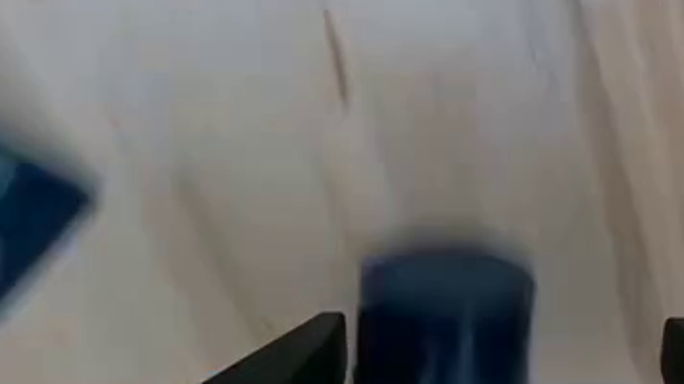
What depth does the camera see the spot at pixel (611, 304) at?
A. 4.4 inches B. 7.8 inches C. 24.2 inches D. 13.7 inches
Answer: A
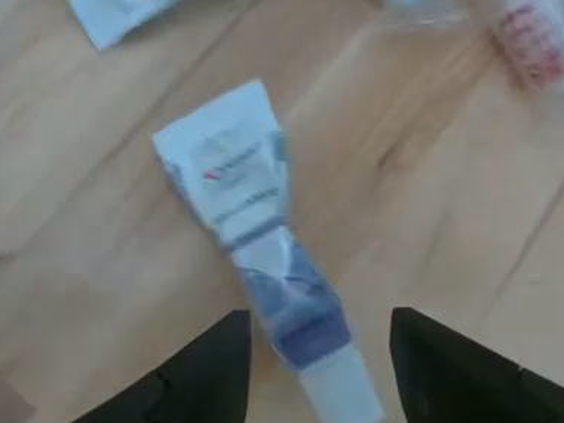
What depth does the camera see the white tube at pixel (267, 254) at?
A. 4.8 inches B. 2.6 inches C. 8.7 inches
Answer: A
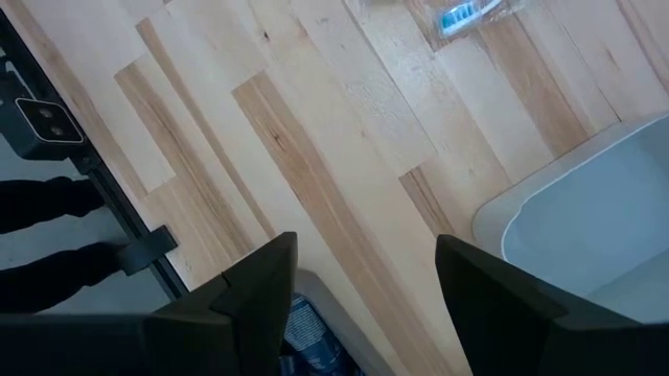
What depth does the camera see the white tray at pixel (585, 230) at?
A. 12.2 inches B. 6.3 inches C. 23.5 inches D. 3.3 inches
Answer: A
